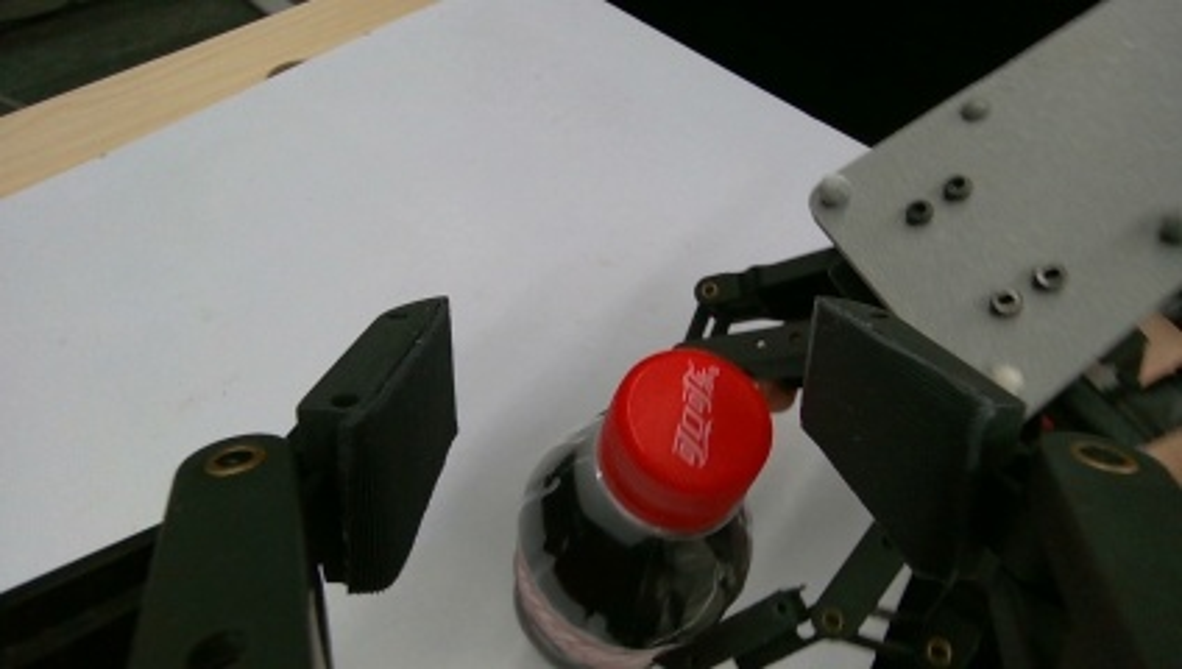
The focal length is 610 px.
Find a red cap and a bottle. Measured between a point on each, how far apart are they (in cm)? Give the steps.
Red cap: at (687, 425), depth ≈ 12.0 cm
Bottle: at (634, 539), depth ≈ 13.5 cm
Offset across the image ≈ 2.9 cm
Depth offset = 13.5 - 12.0 = 1.5 cm
Straight-line distance = √(offset across the image² + depth offset²) = √(2.9² + 1.5²) = 3.3 cm
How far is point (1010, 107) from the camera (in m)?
0.111
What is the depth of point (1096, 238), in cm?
9.9
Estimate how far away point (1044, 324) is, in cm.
9.9
